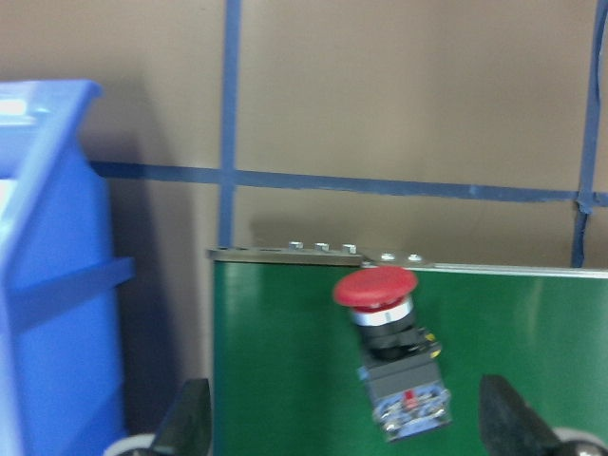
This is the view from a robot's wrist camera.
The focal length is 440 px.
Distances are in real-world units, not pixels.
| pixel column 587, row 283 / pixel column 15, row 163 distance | 336 millimeters |
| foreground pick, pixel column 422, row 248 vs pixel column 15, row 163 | pixel column 15, row 163 |
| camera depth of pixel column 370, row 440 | 258 millimeters |
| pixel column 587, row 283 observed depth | 252 millimeters |
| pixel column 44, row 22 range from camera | 294 millimeters |
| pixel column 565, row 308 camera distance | 253 millimeters |
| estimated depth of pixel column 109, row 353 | 288 millimeters |
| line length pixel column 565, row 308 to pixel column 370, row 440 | 137 millimeters |
